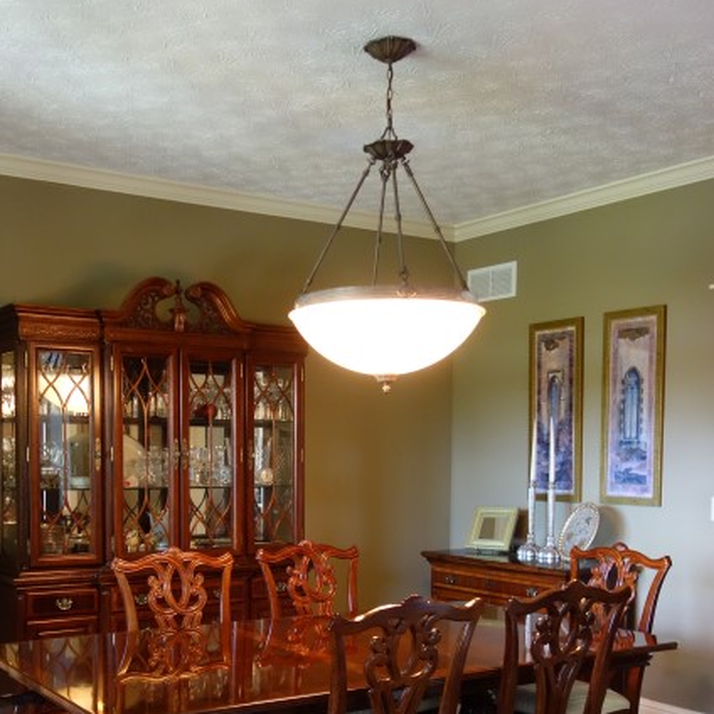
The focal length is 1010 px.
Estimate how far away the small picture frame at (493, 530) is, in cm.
579.5
